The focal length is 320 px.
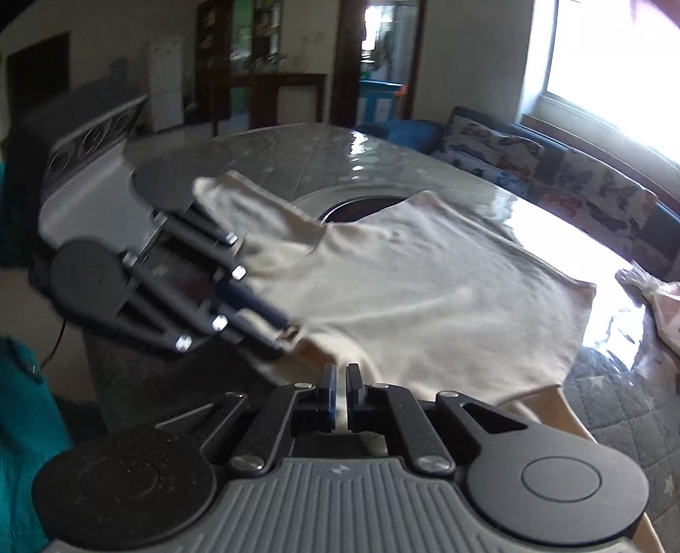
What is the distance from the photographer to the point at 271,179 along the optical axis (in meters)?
0.464

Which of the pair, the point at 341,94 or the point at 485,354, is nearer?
the point at 485,354

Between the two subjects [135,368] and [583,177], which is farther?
[583,177]

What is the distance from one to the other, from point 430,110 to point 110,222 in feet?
7.558

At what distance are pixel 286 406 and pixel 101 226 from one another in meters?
0.145

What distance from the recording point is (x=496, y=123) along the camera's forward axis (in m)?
1.545

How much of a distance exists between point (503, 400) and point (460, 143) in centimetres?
184.1

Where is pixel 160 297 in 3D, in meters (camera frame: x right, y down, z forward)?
(-0.094, 0.001, 0.146)

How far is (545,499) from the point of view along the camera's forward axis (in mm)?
39

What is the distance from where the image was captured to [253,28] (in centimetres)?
265.5

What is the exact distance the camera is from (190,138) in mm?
3233

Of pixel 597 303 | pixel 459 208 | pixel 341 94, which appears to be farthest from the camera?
pixel 341 94

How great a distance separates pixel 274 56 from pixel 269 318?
11.049 ft

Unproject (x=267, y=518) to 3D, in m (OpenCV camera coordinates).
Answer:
(-0.012, 0.036, 0.041)

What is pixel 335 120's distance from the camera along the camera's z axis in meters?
2.621

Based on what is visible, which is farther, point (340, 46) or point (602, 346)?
point (340, 46)

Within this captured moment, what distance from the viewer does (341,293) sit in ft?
0.856

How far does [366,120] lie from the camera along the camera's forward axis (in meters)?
3.152

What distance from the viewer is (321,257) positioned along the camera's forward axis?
0.296 metres

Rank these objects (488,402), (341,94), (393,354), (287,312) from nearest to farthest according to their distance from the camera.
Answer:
1. (488,402)
2. (393,354)
3. (287,312)
4. (341,94)

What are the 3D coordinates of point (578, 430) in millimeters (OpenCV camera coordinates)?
(153, 87, 146)

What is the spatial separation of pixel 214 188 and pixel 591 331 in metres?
0.510

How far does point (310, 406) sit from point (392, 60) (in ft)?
14.963
